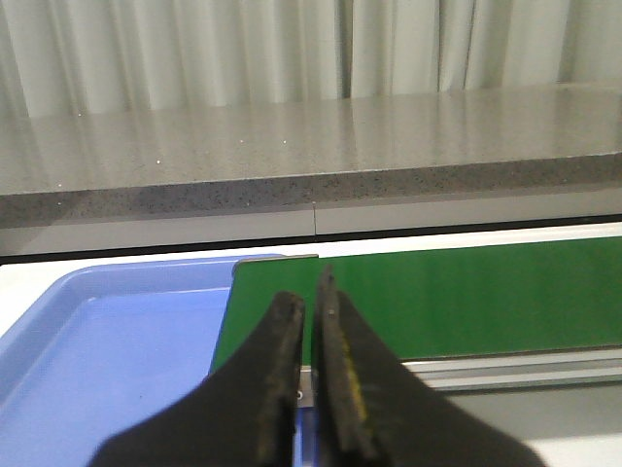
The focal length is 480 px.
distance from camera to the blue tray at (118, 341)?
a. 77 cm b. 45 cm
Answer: b
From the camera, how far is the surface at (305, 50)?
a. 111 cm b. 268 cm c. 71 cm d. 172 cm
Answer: a
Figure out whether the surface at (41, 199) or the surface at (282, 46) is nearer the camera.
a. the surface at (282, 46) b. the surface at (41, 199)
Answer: b
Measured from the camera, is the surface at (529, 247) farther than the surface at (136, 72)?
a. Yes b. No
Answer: b
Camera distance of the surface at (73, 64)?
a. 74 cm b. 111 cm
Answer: b
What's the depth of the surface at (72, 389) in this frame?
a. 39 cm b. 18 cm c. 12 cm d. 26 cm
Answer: a
